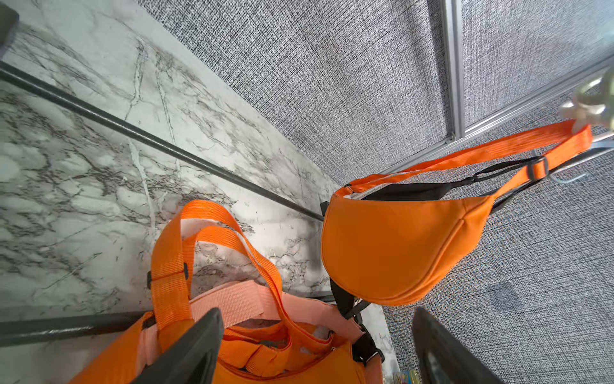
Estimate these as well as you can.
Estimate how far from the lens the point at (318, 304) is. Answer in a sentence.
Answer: The z-distance from the camera to the point at (318, 304) is 36.4 centimeters.
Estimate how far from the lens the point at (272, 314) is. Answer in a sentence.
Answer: The z-distance from the camera to the point at (272, 314) is 27.6 centimeters.
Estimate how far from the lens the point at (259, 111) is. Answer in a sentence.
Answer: The z-distance from the camera to the point at (259, 111) is 56.2 centimeters.
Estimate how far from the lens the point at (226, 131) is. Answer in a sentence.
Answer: The z-distance from the camera to the point at (226, 131) is 39.5 centimeters.
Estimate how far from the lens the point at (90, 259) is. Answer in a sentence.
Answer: The z-distance from the camera to the point at (90, 259) is 17.9 centimeters.
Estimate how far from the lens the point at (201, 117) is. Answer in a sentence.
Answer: The z-distance from the camera to the point at (201, 117) is 35.4 centimeters.
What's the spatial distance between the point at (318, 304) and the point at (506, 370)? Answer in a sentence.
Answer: A straight line from the point at (318, 304) to the point at (506, 370) would be 59.3 centimeters long.
